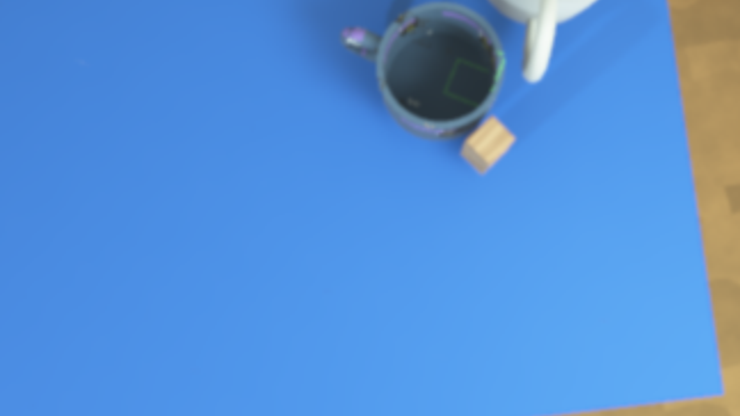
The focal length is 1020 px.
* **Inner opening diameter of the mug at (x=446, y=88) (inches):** 3
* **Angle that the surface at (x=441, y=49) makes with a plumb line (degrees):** 90
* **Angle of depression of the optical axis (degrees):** 86
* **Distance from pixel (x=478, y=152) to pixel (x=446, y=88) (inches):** 3
